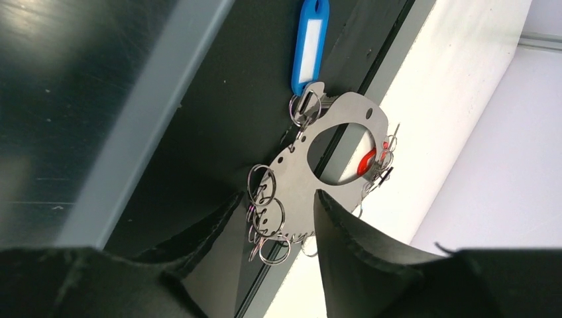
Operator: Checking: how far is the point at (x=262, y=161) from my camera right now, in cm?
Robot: 15.9 cm
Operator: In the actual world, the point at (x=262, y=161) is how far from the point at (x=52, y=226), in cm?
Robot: 9.5 cm
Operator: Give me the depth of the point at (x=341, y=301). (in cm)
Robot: 7.7 cm
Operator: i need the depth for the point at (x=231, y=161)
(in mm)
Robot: 141 mm
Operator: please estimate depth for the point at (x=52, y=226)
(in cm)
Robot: 9.3 cm
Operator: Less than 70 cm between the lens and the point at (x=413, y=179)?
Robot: yes
